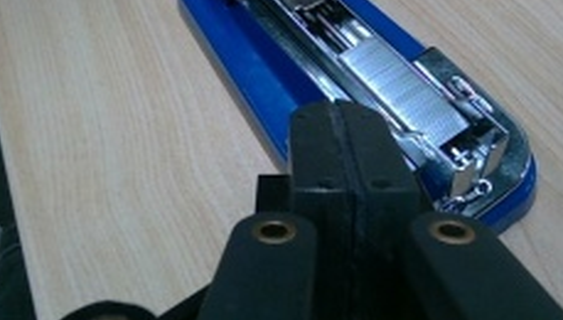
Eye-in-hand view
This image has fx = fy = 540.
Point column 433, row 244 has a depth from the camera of 6.6 cm.
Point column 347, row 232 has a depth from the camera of 7.6 cm.
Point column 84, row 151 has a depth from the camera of 17.0 cm.
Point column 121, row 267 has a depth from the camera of 15.1 cm.
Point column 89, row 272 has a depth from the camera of 15.1 cm.
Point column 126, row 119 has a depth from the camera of 17.5 cm.
